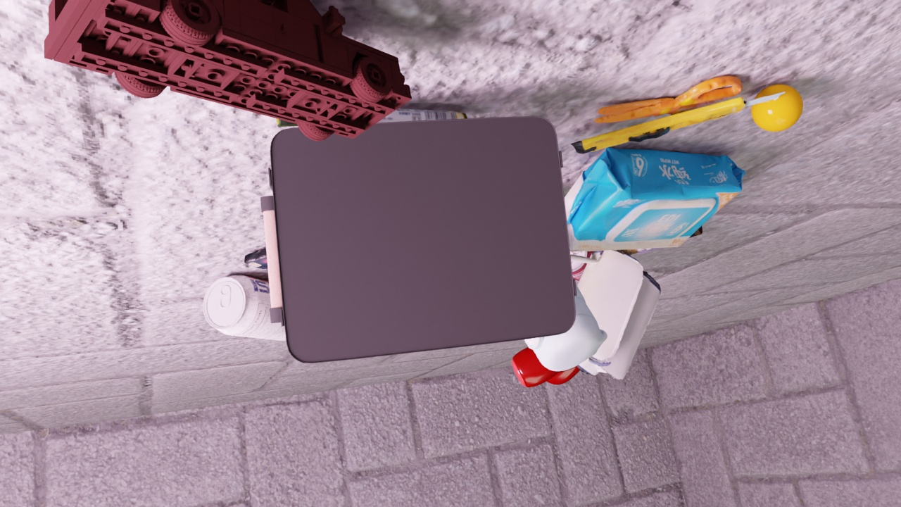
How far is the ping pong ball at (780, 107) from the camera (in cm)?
55.9
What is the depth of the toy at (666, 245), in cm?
95.8
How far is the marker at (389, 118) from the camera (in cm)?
48.0
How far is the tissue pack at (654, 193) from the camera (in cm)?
69.2
